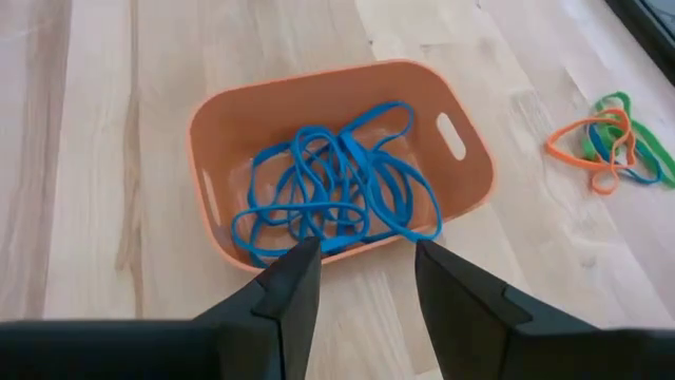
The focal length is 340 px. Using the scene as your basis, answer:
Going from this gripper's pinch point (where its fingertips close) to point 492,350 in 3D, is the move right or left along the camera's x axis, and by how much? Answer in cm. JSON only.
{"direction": "right", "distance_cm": 1.8}

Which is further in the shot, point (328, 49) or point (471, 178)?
point (328, 49)

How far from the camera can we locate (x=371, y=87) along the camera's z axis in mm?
221

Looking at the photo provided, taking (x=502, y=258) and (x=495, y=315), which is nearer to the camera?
(x=495, y=315)

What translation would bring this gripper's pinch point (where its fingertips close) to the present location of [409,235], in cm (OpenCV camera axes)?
(2.7, 0.5, 7.7)

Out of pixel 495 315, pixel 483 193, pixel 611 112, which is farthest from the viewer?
pixel 611 112

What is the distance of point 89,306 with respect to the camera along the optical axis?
0.182 metres

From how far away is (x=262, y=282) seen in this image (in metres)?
0.072

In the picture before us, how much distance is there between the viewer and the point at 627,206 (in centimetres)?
26.6

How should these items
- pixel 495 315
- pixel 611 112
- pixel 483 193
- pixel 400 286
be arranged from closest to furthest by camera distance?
1. pixel 495 315
2. pixel 483 193
3. pixel 400 286
4. pixel 611 112

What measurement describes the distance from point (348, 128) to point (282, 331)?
0.632 ft

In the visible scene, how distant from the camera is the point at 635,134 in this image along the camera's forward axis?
29.8cm

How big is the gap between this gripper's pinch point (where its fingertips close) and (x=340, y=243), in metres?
0.088

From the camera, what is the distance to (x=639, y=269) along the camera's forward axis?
24.3 centimetres

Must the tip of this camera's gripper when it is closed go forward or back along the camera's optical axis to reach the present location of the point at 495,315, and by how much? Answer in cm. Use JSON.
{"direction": "back", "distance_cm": 4.6}

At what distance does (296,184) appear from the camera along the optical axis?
223 millimetres

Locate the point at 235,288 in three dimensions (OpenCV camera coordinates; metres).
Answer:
(-0.060, 0.056, 0.197)

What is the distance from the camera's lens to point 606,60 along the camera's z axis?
341 millimetres

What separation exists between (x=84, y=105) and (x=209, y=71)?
0.087 m

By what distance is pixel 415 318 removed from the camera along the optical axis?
205mm

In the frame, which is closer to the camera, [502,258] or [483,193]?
[483,193]

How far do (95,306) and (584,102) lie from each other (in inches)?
15.88

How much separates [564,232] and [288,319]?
25.3 cm

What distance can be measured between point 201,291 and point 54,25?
0.238 metres

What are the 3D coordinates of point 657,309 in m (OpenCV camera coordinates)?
(0.216, 0.080, 0.232)

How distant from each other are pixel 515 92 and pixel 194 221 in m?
0.283

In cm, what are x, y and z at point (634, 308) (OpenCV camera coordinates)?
(19.9, 7.9, 22.9)
